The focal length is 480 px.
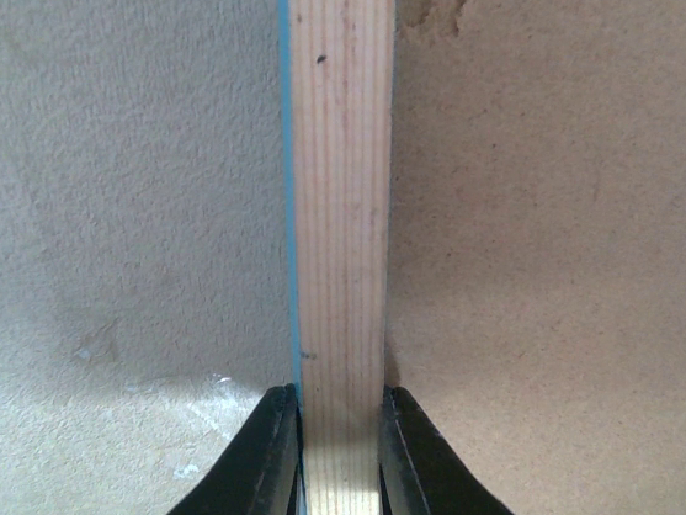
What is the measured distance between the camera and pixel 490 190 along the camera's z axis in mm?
84

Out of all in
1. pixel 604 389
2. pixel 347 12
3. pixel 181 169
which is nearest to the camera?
pixel 347 12

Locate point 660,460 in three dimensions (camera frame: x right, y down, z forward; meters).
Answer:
(0.077, 0.049, 0.118)

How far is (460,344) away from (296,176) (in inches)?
1.95

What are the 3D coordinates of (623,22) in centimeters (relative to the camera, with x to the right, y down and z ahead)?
(4.6, -3.8, 7.8)

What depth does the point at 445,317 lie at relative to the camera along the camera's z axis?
9.2 cm

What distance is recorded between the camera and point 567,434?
0.109m

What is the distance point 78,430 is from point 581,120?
0.373ft

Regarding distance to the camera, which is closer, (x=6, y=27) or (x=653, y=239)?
(x=6, y=27)

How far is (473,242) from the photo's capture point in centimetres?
8.7

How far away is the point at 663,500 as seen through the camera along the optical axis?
12.4 cm

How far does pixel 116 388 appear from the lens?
0.315ft

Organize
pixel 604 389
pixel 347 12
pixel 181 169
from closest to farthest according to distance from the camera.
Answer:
pixel 347 12
pixel 181 169
pixel 604 389

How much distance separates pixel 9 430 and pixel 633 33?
5.38 inches

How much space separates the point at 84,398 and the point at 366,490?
0.220 ft

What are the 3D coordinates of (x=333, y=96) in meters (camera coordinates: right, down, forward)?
(-0.001, -0.021, 0.063)

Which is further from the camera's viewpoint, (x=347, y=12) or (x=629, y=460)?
(x=629, y=460)

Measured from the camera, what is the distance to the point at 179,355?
0.096 metres

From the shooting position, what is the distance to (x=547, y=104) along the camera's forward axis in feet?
0.263

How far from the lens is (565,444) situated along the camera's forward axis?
11.0 cm

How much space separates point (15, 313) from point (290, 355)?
0.170ft

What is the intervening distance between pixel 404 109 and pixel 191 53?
0.036 m

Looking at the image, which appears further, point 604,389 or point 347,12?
point 604,389
